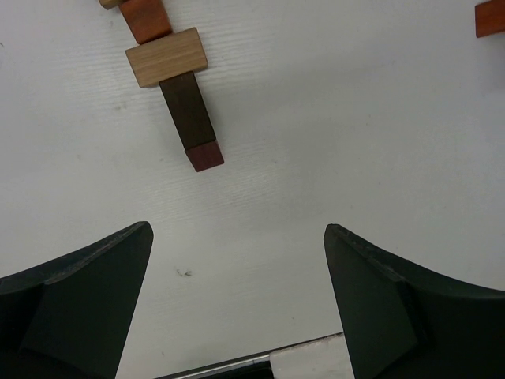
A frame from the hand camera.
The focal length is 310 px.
Q1. Say the depth of the mid-brown top block located at (x=160, y=59). I need it in centimetres. Answer in a sentence.
A1. The mid-brown top block located at (x=160, y=59) appears at a camera distance of 24.5 centimeters.

Q2. Given the gripper's current pointing direction, how far ahead of the fingertips is the reddish-brown wood block located at (x=146, y=16) (centimetres)? Answer in a sentence.
A2. The forward offset of the reddish-brown wood block located at (x=146, y=16) from the gripper's fingertips along the gripper's pointing direction is 17.2 centimeters.

Q3. Is the reddish-brown wood block located at (x=146, y=16) positioned to the left or right of the gripper in this frame? Answer in a sentence.
A3. The reddish-brown wood block located at (x=146, y=16) is positioned to the gripper's left.

Q4. How far left or right should I steer the arm to line up with the mid-brown top block located at (x=160, y=59) (centimetres)? Answer in a sentence.
A4. The lateral offset of the mid-brown top block located at (x=160, y=59) from the gripper fingertips is 6.6 centimeters to the left.

